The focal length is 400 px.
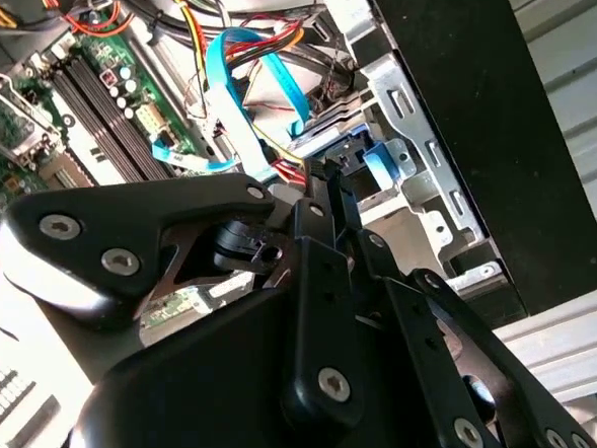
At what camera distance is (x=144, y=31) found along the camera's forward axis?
290 mm

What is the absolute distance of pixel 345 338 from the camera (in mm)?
77

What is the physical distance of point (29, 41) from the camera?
30.4 centimetres

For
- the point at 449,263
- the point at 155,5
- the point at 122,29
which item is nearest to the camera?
the point at 449,263

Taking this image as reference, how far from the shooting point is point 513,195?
146 millimetres

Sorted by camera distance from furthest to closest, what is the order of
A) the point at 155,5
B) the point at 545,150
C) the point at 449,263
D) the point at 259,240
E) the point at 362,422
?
the point at 155,5 > the point at 449,263 > the point at 545,150 > the point at 259,240 > the point at 362,422

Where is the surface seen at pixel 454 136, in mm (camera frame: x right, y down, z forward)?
(54, -31, 140)

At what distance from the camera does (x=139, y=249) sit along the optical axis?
0.077m

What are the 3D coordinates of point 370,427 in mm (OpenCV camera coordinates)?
(12, 35, 70)

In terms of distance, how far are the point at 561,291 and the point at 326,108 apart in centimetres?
17.4

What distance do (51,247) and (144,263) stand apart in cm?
1.6

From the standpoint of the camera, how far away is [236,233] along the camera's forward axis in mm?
109

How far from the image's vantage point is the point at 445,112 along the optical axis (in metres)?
0.137

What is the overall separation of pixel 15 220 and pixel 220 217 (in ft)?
0.147

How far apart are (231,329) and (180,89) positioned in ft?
0.914

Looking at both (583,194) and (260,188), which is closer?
(260,188)

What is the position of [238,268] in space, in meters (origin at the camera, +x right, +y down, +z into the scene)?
(-0.017, 0.012, 0.112)

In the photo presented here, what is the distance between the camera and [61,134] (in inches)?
12.78

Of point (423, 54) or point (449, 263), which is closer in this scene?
point (423, 54)

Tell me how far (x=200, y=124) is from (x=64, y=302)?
0.884 feet

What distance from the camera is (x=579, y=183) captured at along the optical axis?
0.143 metres

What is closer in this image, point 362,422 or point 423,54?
point 362,422
